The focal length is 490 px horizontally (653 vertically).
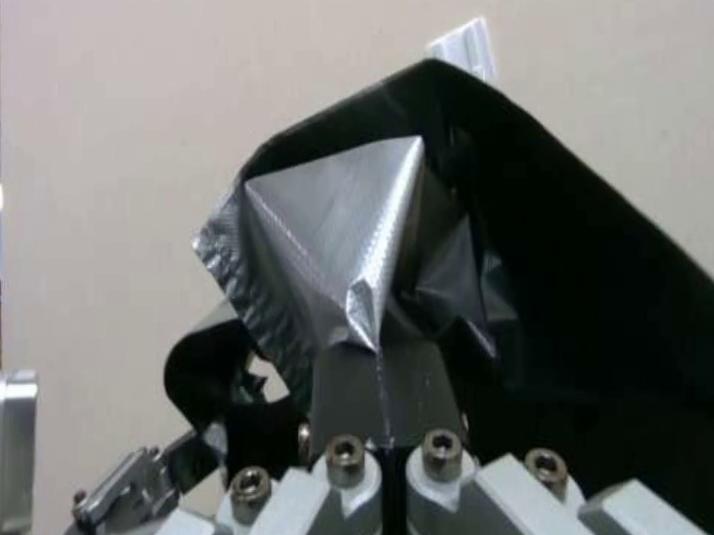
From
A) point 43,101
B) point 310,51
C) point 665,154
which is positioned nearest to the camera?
point 665,154

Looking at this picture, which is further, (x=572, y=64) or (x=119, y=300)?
(x=119, y=300)

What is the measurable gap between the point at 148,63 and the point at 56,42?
0.170 meters

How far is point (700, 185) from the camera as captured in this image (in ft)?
0.891

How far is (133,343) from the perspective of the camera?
0.462m

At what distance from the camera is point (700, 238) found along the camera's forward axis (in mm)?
270

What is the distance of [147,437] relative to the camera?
44.6cm

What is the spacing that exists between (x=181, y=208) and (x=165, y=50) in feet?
0.404

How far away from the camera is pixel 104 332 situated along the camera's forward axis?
48.1 centimetres

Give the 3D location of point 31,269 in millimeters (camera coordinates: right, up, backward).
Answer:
(-374, -2, -540)

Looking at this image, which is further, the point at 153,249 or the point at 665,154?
the point at 153,249

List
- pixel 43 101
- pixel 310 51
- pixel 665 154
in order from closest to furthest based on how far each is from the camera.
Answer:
pixel 665 154 → pixel 310 51 → pixel 43 101

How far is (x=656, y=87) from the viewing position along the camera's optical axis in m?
0.284

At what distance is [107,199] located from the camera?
49.2cm

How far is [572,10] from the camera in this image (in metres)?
0.307

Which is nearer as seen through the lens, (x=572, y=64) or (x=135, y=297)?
(x=572, y=64)

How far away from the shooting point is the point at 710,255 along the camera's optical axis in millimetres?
268

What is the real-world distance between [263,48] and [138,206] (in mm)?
174

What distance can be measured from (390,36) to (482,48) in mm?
71

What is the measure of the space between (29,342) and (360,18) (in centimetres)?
45.6

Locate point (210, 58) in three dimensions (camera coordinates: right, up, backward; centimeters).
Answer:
(-13.4, 14.3, -44.2)

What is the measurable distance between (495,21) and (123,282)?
0.378 m

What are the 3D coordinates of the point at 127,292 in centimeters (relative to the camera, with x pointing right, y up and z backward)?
(-22.7, -1.9, -47.0)
